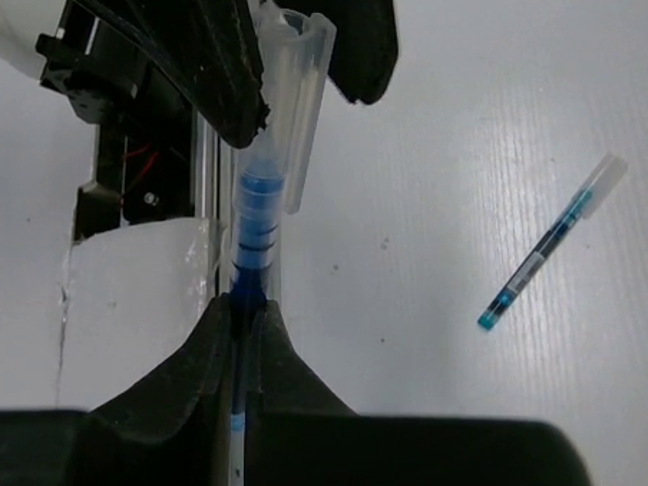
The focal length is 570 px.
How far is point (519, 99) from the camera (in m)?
0.402
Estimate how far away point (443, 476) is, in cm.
3.1
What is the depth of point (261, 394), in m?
0.084
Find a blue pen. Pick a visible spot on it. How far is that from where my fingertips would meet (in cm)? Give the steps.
Where the fingertips would meet: at (245, 312), depth ≈ 14.9 cm
Blue pen: at (610, 171), depth ≈ 36.6 cm
Forward = object depth - fingertip depth = 36.6 - 14.9 = 21.7 cm
Right of the fingertips ≈ 23.0 cm
Down from the fingertips ≈ -6.4 cm
Distance = √(forward² + right² + down²) = √(21.7² + 23.0² + (-6.4)²) = 32.3 cm
